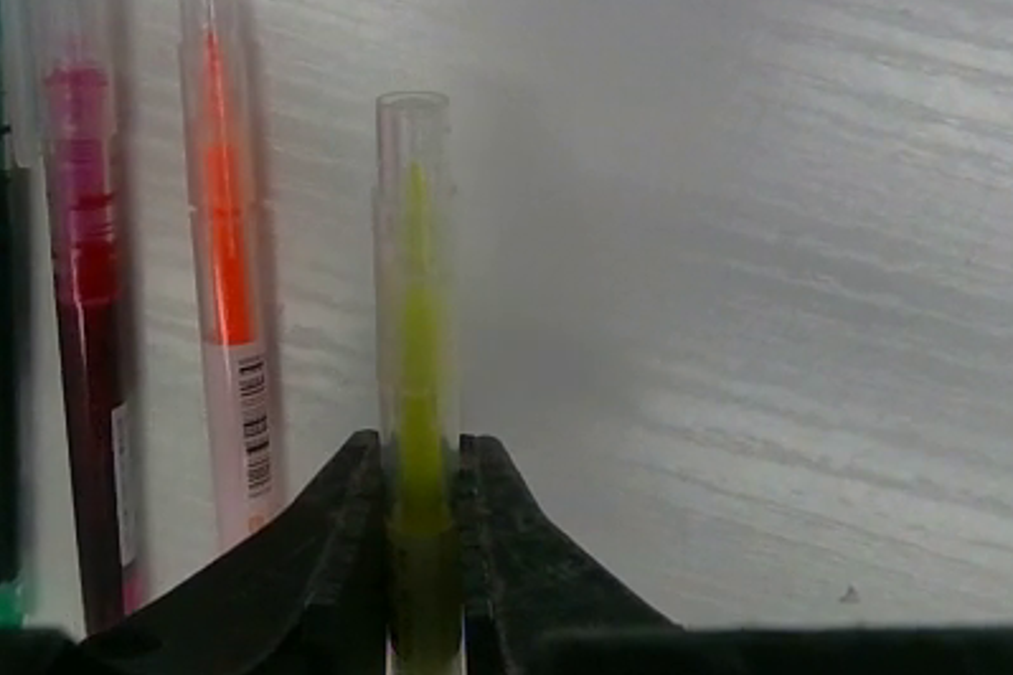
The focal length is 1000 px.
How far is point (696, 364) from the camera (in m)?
0.152
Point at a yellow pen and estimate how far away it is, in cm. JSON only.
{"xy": [415, 267], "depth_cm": 14.7}
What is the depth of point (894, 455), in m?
0.156
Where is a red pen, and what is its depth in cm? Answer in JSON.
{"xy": [85, 318], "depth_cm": 15.1}
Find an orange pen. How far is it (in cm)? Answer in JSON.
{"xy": [232, 267], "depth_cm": 14.8}
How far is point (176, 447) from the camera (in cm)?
16.2
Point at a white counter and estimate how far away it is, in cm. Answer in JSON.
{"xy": [864, 229], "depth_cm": 14.4}
